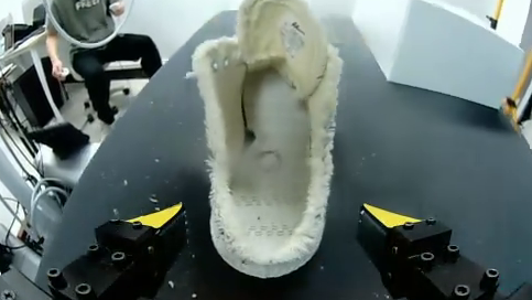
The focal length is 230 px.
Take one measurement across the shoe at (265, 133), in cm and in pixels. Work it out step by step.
True size ≈ 7.7 cm
Edges: (207, 140), (334, 126)
Size in pixels = sqrt((334 - 207)^2 + (140 - 126)^2) = 128 px
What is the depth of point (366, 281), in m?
0.13
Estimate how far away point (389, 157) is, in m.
0.22
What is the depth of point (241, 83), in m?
0.20
